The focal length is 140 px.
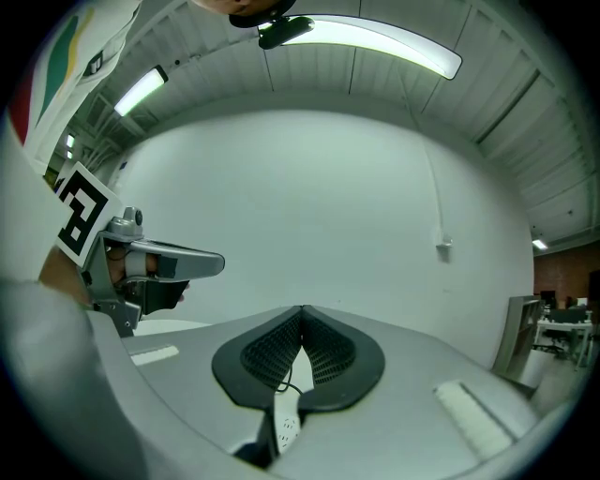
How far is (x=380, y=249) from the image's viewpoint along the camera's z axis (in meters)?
0.60

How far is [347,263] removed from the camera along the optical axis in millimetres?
600

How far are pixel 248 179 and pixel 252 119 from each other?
0.60 metres

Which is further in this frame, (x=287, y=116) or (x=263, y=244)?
(x=287, y=116)

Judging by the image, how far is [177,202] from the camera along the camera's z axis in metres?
0.74

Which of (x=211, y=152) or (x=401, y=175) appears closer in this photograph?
(x=401, y=175)

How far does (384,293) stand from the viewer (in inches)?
21.98

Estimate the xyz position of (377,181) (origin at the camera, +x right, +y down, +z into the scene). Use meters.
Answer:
(0.400, -0.299, 0.675)

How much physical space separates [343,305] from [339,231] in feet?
1.08

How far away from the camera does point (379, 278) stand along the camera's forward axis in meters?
0.57

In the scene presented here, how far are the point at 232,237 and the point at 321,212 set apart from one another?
456 mm

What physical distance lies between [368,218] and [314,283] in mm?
395

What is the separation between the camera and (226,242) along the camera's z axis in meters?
0.66

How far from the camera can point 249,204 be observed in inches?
27.31

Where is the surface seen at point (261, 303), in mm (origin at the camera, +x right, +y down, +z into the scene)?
(-185, 296, 585)

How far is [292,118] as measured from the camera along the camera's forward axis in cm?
82.7

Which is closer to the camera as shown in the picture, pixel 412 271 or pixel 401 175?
pixel 412 271
